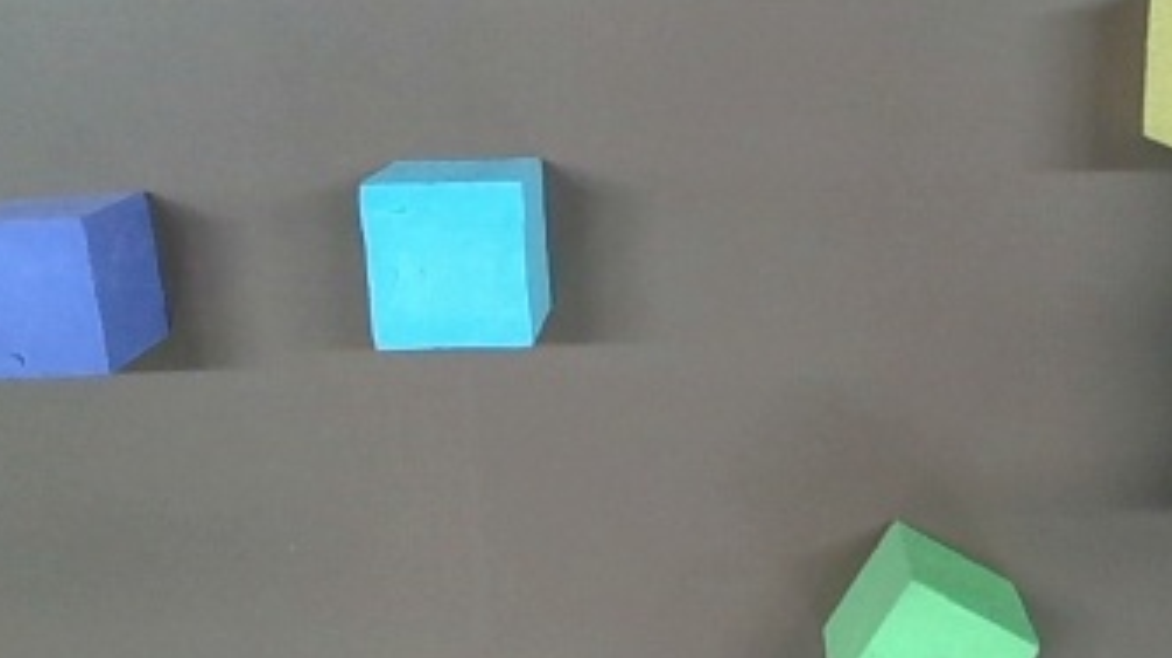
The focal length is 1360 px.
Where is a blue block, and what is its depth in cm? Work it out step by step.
Location: (47, 285)
Opposite edges: (39, 199), (52, 377)
Apparent span = √((52 - 39)² + (377 - 199)²) = 178 px
True span ≈ 6.7 cm
Distance from the camera = focal length · true span / apparent span = 1360 · 6.7 / 178 = 51.2 cm
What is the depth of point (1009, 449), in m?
0.57
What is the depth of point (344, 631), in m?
0.60
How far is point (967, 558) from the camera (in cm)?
57.5
